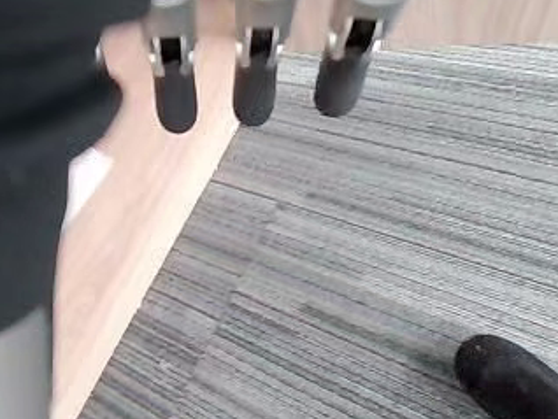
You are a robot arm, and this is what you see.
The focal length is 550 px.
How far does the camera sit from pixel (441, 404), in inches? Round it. Roughly 21 inches.
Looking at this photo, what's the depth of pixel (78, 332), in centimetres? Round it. Roughly 58 centimetres.
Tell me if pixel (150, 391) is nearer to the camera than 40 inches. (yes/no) Yes.
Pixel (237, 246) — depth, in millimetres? Roughly 653 millimetres.
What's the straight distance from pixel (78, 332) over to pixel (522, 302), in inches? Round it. Roughly 18 inches.
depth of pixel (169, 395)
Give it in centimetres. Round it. Roughly 58 centimetres.
